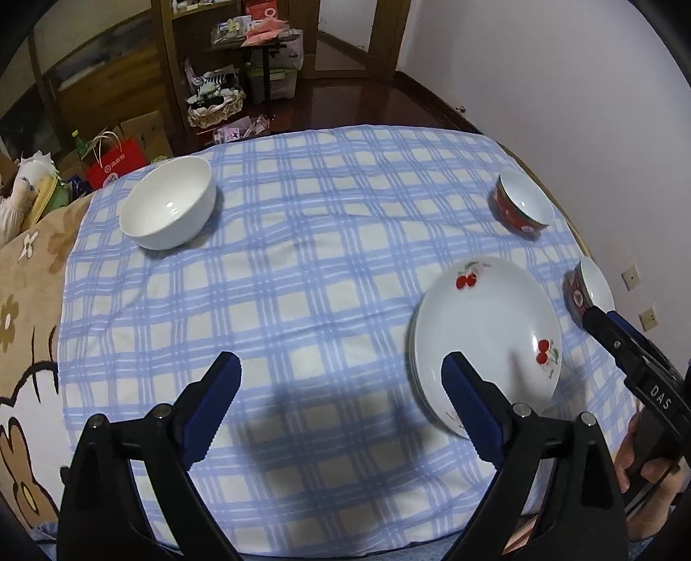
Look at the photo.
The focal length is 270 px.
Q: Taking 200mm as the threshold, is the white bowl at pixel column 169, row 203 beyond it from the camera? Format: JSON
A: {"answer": true}
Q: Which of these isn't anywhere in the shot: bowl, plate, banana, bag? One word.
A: Banana
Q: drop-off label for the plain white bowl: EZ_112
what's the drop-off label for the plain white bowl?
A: It's EZ_112
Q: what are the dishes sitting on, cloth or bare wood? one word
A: Cloth
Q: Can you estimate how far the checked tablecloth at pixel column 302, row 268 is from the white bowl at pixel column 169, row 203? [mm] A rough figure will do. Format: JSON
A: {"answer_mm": 218}
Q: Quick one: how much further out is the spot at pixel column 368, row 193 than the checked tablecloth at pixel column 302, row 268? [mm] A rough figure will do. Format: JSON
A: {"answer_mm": 67}
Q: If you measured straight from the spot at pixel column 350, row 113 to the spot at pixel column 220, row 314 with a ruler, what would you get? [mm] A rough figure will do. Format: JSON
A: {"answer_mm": 1453}
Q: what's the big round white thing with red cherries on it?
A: It's a plate with a cherry pattern.
